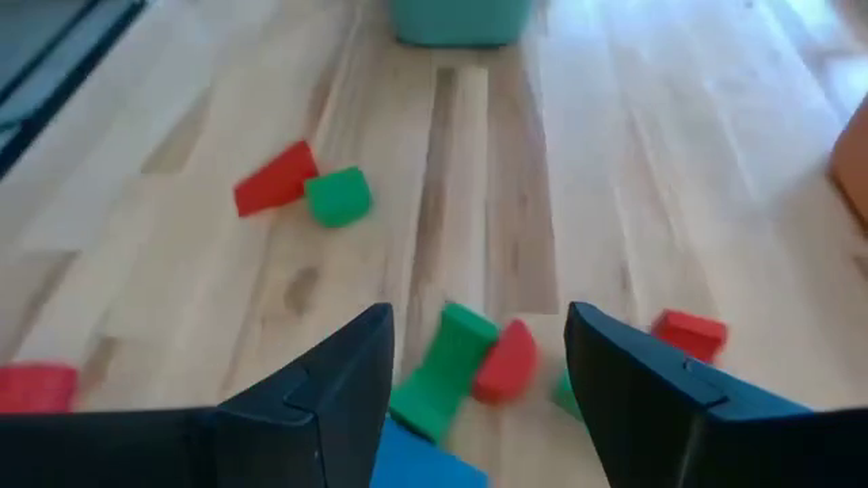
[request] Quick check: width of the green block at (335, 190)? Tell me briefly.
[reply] My estimate is 0.038 metres.
